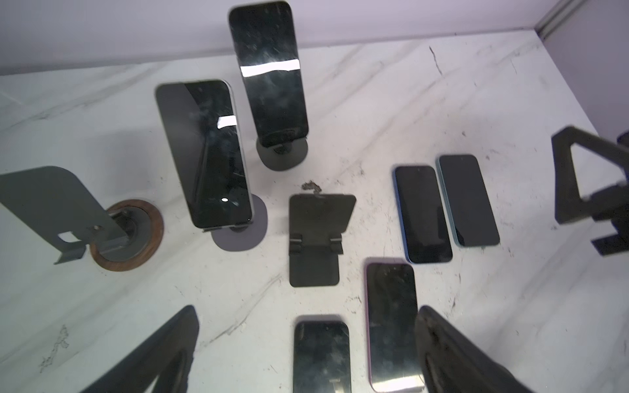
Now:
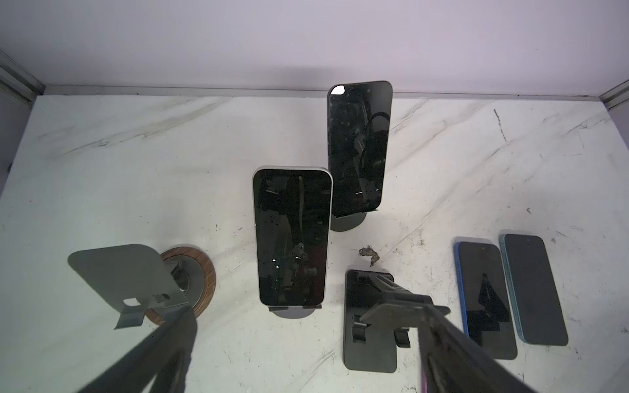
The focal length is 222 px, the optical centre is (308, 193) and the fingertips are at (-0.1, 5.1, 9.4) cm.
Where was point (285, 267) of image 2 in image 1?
[208, 185]
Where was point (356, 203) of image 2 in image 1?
[284, 134]
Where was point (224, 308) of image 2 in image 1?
[173, 250]
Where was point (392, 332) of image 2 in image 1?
[327, 245]
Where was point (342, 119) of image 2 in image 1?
[246, 42]
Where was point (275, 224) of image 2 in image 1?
[189, 140]
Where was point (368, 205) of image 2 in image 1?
[296, 134]
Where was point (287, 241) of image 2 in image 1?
[205, 158]
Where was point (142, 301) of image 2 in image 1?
[82, 238]
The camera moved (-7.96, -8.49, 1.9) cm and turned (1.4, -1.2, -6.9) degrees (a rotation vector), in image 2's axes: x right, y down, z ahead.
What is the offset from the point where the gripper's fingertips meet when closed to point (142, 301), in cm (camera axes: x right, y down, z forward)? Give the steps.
In image 1: (82, 238)
Lens distortion: small
With the camera's turn undone = (82, 238) rotated by (-1.4, 1.2, 6.9) degrees = (86, 216)
Disparity in y = 216 - 301 = -85 px
Pixels from centre = 216 - 193 = 23 px
Depth = (focal length * move down - pixels from centre * move ahead) / disparity = (222 * (-8.49) - 23 * 1.9) / (-85) = (-1884.78 - 43.7) / (-85) = -1928.48 / (-85) = 22.7 cm
Right of the camera: about -17.0 cm
Down from the camera: about 10.3 cm
From the fingertips = (right, down, depth) - fingertips = (-17.0, 10.3, 22.7) - (-0.1, 5.1, 9.4) = (-16.9, 5.2, 13.3) cm
If I closed now, would that point be between the fingertips? no
